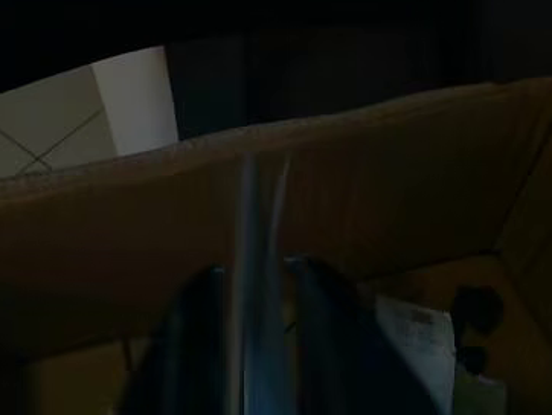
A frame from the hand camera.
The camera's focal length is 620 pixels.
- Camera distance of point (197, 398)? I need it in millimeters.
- 76 millimeters.
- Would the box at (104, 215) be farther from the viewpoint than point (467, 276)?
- No.
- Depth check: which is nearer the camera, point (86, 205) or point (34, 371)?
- Point (86, 205).
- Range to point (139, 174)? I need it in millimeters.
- 274 millimeters.
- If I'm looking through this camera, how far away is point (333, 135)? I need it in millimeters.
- 292 millimeters.
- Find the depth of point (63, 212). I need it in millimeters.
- 271 millimeters.
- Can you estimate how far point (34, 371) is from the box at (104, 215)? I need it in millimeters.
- 123 millimeters.
